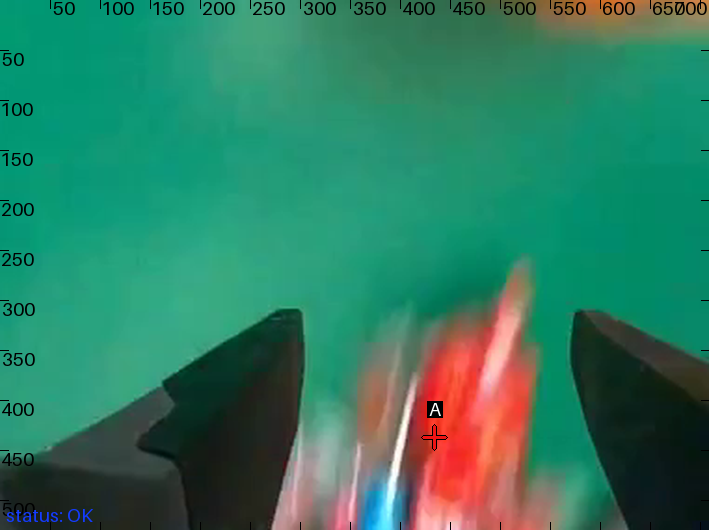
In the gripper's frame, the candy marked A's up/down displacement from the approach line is 5 inches down.
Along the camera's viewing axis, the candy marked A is 11 inches out.
